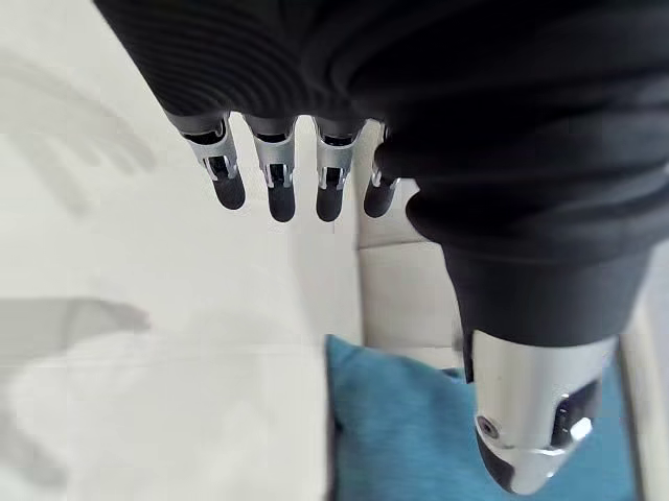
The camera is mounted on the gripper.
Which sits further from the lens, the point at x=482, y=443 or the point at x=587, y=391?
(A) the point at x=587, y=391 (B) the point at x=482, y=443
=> B
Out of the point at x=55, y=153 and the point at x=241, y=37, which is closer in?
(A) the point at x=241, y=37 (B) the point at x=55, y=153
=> A
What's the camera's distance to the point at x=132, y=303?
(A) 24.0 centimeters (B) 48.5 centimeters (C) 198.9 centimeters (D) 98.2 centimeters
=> A
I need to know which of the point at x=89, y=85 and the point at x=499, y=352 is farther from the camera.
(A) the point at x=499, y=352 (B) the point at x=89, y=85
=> B
